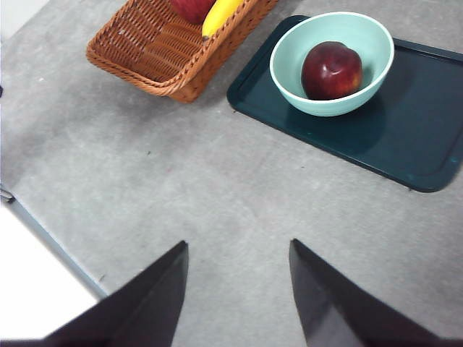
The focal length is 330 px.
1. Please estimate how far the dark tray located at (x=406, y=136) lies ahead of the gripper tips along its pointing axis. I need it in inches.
8.4 inches
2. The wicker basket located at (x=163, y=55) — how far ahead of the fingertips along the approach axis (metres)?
0.415 metres
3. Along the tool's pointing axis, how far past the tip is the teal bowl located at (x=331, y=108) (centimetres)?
21.1 centimetres
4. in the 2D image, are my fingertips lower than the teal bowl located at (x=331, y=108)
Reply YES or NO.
YES
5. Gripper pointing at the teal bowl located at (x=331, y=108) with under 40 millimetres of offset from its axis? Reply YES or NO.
NO
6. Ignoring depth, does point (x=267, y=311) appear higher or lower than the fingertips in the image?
lower
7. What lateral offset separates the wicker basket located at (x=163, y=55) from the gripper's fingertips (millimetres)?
left: 111 millimetres
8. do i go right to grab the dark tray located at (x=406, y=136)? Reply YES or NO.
YES
